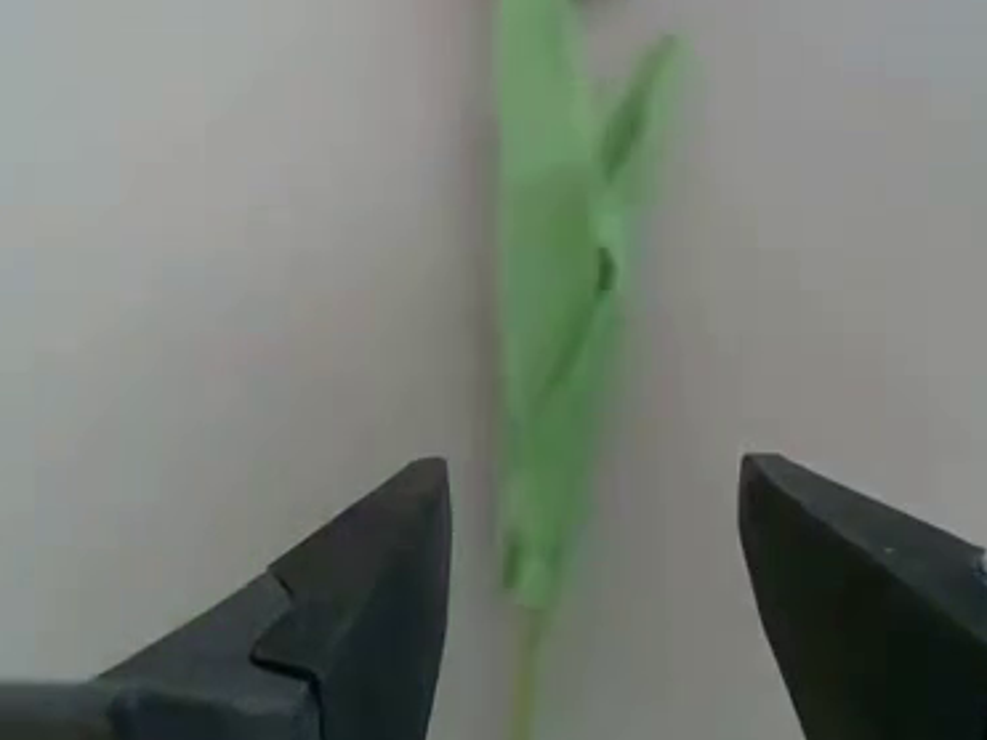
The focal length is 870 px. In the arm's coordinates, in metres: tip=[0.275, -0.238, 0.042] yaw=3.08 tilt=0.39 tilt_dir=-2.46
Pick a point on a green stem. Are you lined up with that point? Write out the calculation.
Green stem: at (552, 371)
Where the gripper would land: (502, 443)
Gap right in the image ≈ 0.008 m
Gap up in the image ≈ 0.012 m
Image right, in the arm's axes = (cos(yaw), sin(yaw)) = (cos(3.08), sin(3.08)) = (-0.998, 0.062)
Image up, in the arm's axes = (-sin(yaw), cos(yaw)) = (-0.062, -0.998)
Move = gap right × image right + gap up × image up = 0.008 × (-0.998, 0.062) + 0.012 × (-0.062, -0.998) = (-0.009, -0.011) m
New position = tip + move = (0.275, -0.238) + (-0.009, -0.011) = (0.266, -0.249) m
Length of the move = √((-0.009)² + (-0.011)²) = 0.014 m
Lined up (within 0.02 m)? 0.014 < 0.02, so yes
